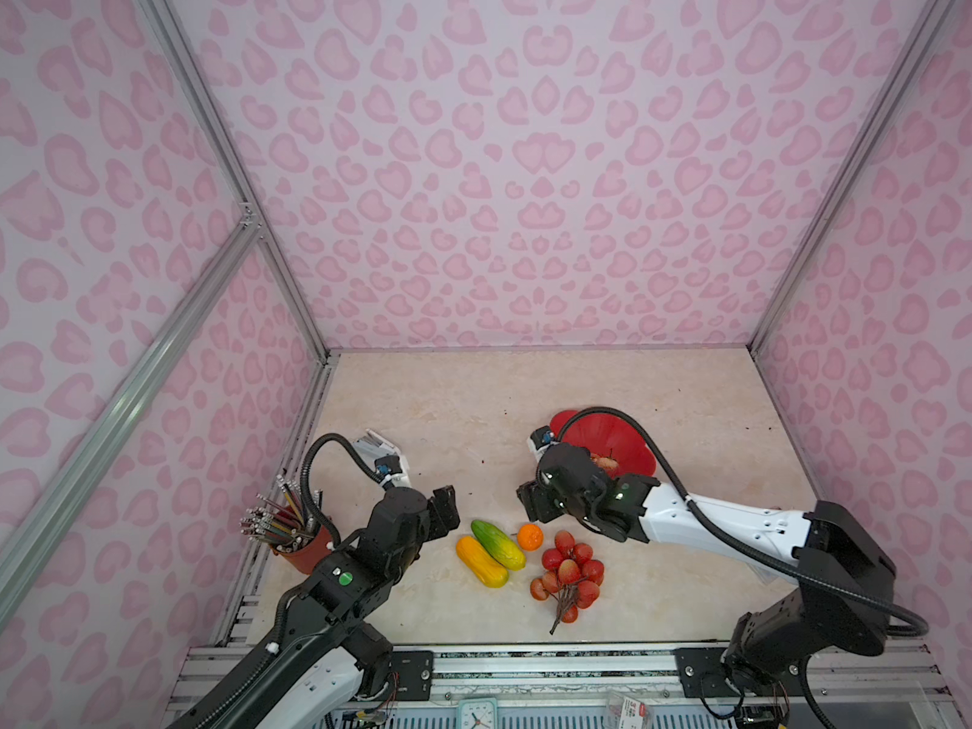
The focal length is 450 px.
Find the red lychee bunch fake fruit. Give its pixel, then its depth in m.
(571, 576), 0.766 m
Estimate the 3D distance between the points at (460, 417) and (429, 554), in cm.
33.1
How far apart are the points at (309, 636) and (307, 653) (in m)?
0.018
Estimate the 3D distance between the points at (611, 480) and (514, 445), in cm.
41.4
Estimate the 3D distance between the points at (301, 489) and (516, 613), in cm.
47.1
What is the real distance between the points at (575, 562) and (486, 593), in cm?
17.8
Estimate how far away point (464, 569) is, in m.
0.863
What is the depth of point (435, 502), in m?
0.690
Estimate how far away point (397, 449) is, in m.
1.006
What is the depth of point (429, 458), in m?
1.029
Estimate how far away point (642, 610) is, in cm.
81.7
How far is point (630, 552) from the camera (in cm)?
88.2
